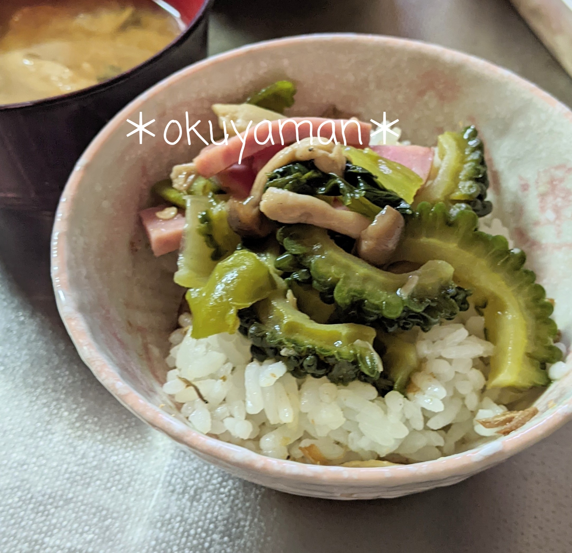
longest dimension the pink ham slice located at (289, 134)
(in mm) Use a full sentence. End to end, the pink ham slice located at (289, 134) spans about 46 mm.
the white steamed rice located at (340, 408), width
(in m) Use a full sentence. The physical width of the white steamed rice located at (340, 408) comes out to 0.095 m.
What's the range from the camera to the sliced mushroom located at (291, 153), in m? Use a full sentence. The sliced mushroom located at (291, 153) appears at a camera distance of 0.195 m.
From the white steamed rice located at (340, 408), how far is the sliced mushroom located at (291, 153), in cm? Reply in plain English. Straight-line distance, the white steamed rice located at (340, 408) to the sliced mushroom located at (291, 153): 6.2 cm.
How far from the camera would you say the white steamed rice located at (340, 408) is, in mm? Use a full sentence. Seen from the camera, the white steamed rice located at (340, 408) lies at a depth of 193 mm.
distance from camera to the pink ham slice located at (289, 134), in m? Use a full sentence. Seen from the camera, the pink ham slice located at (289, 134) lies at a depth of 0.208 m.
